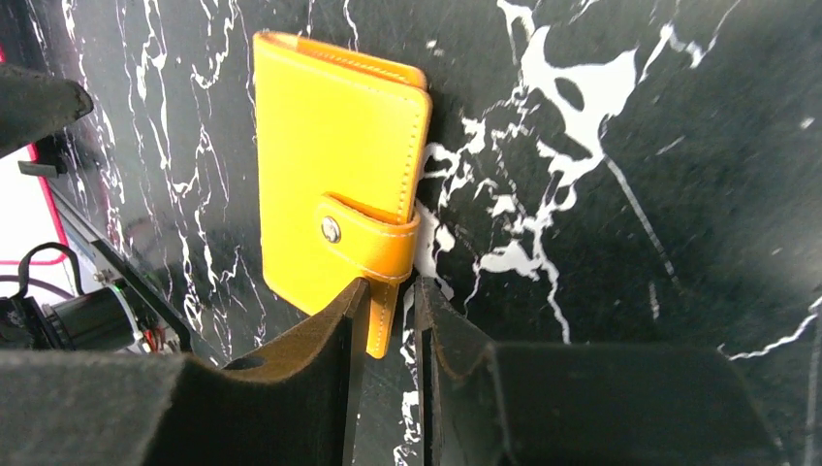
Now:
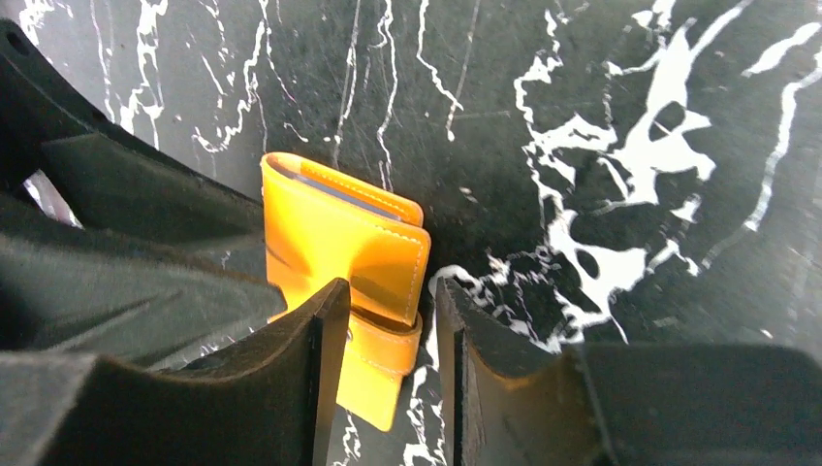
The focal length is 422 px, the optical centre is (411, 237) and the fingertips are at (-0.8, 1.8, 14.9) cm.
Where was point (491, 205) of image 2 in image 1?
[459, 52]
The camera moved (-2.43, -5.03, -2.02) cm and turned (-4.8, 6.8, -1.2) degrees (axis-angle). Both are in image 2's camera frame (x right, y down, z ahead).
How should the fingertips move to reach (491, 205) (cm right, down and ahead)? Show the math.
In image 1: (459, 52)
Lens distortion: small
With the camera's turn undone = (459, 52) rotated by (4.8, -6.8, 1.2) degrees = (414, 10)
Disparity in y = 10 - 205 = -195 px
Pixels from centre = 10 - 237 = -227 px
Depth = (focal length · move down - pixels from centre · move ahead) / disparity = (422 · (-5.03) - (-227) · (-2.02)) / (-195) = (-2122.66 - 458.54) / (-195) = -2581.2 / (-195) = 13.2 cm
Right of the camera = (x - centre x) · depth / focal length = (491 - 411) · 13.2 / 422 = 2.5 cm
Down from the camera = (y - centre y) · depth / focal length = (205 - 237) · 13.2 / 422 = -1.0 cm
Offset = (right, down, depth) - fingertips = (2.5, -1.0, 13.2) - (-0.8, 1.8, 14.9) = (3.3, -2.8, -1.7) cm
Would closing now pinch that exact spot? no
